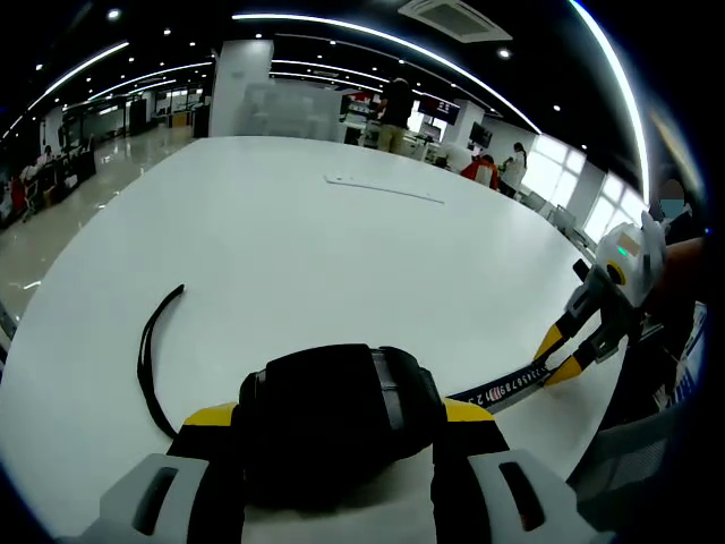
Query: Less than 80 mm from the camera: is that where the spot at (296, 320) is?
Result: no
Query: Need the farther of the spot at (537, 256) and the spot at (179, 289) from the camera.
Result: The spot at (537, 256) is further.
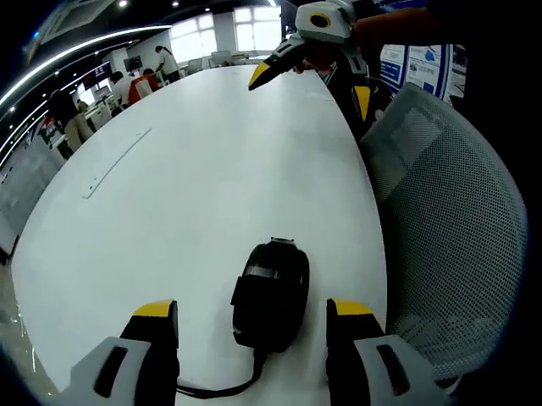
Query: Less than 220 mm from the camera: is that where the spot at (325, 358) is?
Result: yes
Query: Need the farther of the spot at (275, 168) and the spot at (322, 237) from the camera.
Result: The spot at (275, 168) is further.
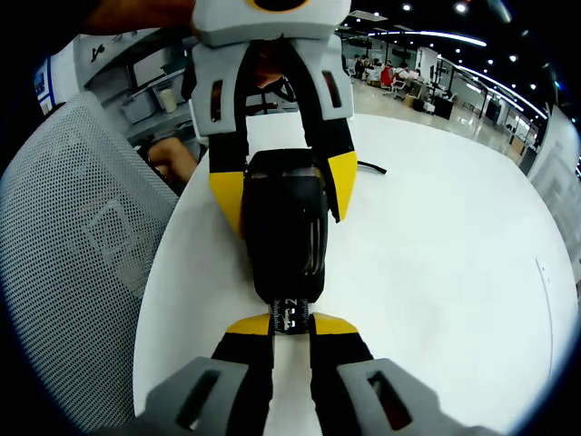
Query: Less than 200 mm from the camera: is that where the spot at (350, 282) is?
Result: yes
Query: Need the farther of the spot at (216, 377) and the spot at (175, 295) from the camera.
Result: The spot at (175, 295) is further.
